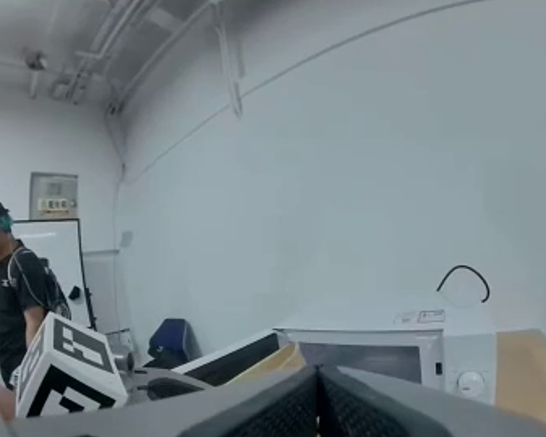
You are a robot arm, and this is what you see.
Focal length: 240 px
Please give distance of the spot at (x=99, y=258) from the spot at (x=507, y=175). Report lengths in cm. 281.7
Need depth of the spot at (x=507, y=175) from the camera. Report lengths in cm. 60.6
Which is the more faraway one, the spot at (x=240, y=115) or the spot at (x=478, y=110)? spot at (x=240, y=115)
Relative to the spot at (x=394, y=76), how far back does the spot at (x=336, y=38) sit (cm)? 16.5
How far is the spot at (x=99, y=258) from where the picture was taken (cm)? 204.9
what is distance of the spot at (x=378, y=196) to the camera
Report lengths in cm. 89.5
